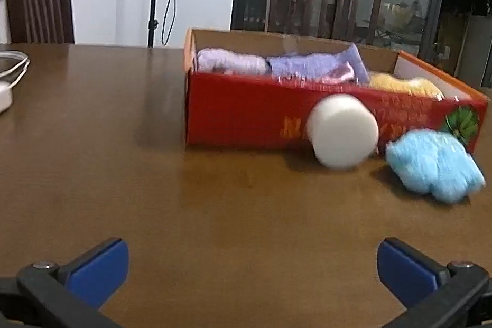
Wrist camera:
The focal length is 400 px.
width of the white foam cylinder located at [341, 132] more than 0.02 meters?
A: No
B: Yes
B
To get the white foam cylinder located at [341, 132] to the horizontal middle of the wrist-camera image, which way does it need to be moved sideways?
A: left
B: right
A
Which way across the photo must the blue plush toy located at [436, 171] be dragged so that it reaches the red cardboard box located at [250, 114]? Choose right or left.
A: right
B: left
B
In the picture, does the path from the blue plush toy located at [436, 171] to the red cardboard box located at [250, 114] go down or up?
A: down
B: up
B
